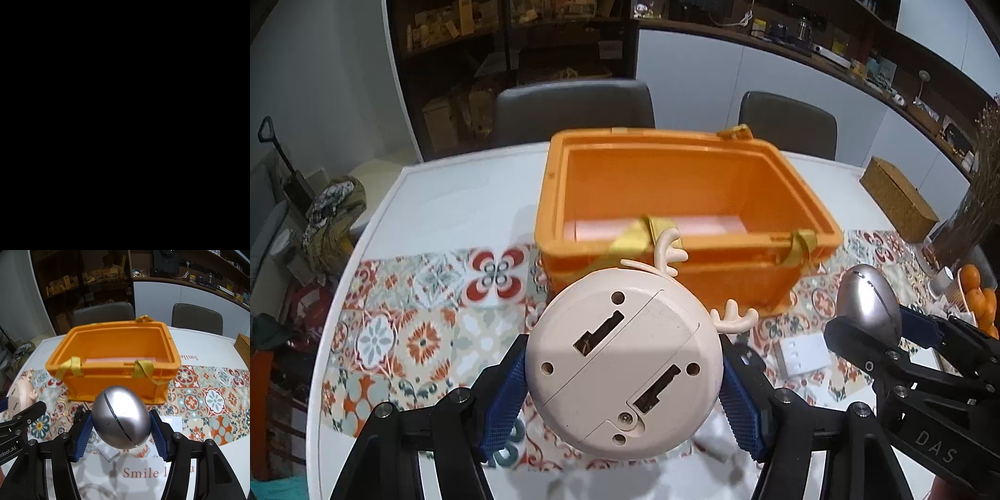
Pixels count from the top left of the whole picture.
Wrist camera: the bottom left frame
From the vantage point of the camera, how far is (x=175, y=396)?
31.7 cm

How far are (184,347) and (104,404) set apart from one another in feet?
1.58

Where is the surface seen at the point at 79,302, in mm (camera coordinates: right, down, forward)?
(-581, -972, 1275)

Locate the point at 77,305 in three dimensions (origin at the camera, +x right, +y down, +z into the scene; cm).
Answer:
(-49.7, -76.2, 105.3)

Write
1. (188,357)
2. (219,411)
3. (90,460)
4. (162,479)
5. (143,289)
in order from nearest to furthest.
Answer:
(162,479) < (90,460) < (219,411) < (188,357) < (143,289)

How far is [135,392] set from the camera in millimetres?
289

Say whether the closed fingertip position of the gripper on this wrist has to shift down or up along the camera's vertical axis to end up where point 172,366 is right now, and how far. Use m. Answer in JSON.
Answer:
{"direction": "up", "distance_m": 0.060}

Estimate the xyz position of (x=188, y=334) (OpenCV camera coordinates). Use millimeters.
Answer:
(337, -219, 538)

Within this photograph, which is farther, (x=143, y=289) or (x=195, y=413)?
(x=143, y=289)

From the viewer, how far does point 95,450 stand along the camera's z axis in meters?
0.24

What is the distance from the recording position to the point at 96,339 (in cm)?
36.4

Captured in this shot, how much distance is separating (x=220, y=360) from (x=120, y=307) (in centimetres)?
57.9

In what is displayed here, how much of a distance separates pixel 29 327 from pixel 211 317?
2105 millimetres

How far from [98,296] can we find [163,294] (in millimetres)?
735

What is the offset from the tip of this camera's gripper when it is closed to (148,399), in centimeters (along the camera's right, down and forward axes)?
(6.5, 1.9, 17.4)

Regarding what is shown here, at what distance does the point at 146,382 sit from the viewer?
246 millimetres

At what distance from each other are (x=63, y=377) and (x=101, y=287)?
4.517 feet

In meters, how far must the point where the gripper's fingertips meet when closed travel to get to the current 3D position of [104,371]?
0.11

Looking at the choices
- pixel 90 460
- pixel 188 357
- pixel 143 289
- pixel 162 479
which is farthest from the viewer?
pixel 143 289

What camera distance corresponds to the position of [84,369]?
0.22 meters

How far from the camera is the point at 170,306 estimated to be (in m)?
0.83

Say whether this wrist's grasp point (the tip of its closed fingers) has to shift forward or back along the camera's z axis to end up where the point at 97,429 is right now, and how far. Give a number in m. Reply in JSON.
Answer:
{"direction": "back", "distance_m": 0.030}

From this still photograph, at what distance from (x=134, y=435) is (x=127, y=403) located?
0.093ft

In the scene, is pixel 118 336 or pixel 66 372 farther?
pixel 118 336

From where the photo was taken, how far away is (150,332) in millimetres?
333

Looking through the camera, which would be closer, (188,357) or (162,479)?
(162,479)

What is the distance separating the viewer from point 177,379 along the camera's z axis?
35.6cm
